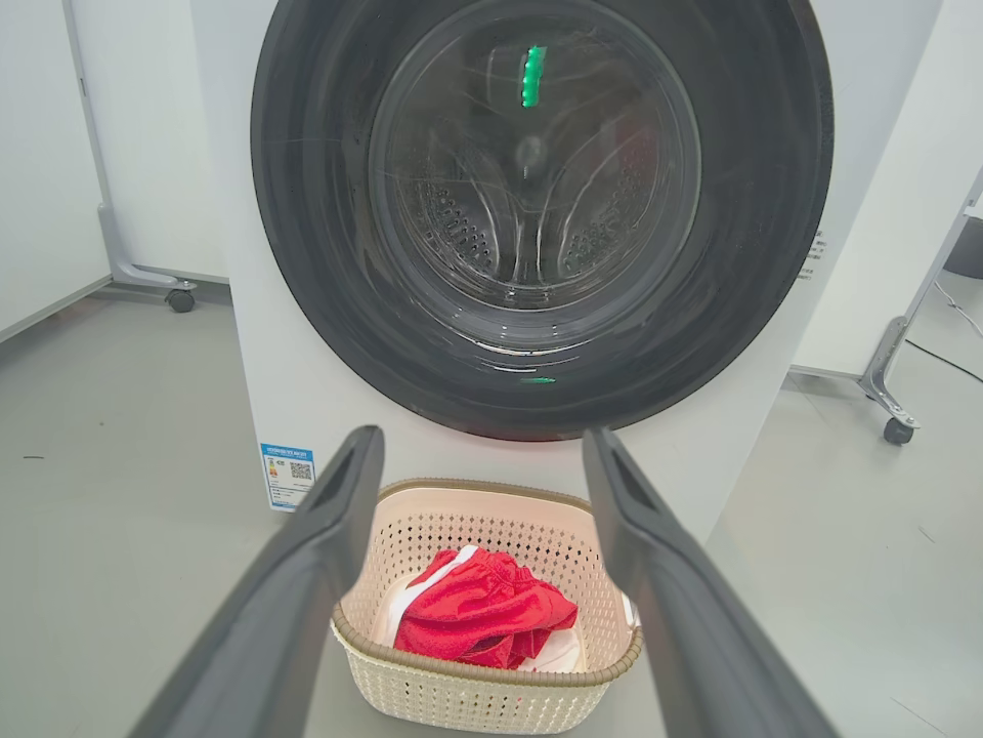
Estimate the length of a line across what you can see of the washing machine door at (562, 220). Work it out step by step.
Actual size ≈ 45.0 cm
Edge pixels: (262, 220), (818, 220)
Apparent size = 818 - 262 = 556 px
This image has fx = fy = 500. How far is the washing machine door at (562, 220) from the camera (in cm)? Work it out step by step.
Distance = focal length * actual size / apparent size = 500 * 45.0 / 556 = 40.5 cm
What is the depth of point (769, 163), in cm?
37.4
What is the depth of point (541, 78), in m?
0.393
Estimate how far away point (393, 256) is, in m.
0.463
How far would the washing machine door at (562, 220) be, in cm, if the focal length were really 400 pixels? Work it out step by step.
Distance = focal length * actual size / apparent size = 400 * 45.0 / 556 = 32.4 cm
